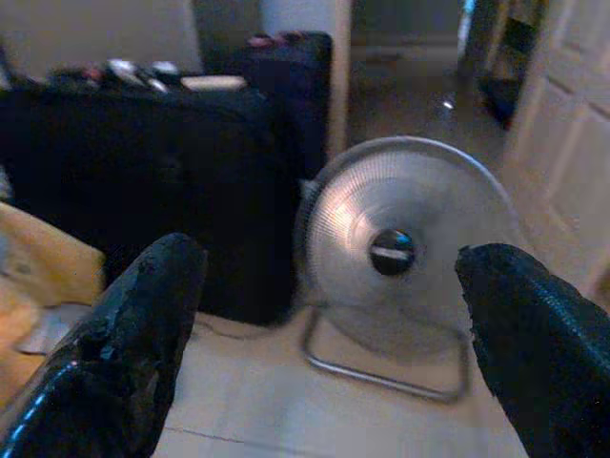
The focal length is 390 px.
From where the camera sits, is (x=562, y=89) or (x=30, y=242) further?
(x=562, y=89)

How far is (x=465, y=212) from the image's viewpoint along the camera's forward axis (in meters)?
0.718

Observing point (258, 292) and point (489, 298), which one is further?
point (258, 292)

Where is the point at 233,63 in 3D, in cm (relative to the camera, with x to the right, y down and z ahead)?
(-16.9, -37.7, 90.2)

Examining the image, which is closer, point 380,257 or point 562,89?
point 380,257

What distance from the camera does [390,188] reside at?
30.42 inches

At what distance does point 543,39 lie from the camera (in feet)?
4.141

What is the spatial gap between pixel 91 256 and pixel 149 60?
0.549m

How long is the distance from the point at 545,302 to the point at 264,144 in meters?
0.720

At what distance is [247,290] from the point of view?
94.3 centimetres

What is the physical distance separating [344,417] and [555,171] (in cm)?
92.9

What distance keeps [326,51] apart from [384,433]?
942 mm

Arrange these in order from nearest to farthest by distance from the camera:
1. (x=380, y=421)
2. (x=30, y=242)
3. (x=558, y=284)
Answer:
(x=558, y=284), (x=30, y=242), (x=380, y=421)

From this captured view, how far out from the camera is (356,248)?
794 mm

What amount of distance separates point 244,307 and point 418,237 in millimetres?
485

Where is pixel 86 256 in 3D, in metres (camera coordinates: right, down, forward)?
(-0.422, 0.060, 0.743)

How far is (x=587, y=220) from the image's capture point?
0.990m

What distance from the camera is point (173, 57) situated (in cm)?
97.6

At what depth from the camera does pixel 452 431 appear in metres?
0.787

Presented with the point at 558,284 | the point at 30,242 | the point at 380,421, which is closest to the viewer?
the point at 558,284

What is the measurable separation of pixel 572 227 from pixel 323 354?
75.6 centimetres

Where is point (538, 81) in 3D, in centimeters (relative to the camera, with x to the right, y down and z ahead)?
(77.2, -47.3, 127.3)

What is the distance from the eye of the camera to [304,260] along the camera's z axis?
861mm
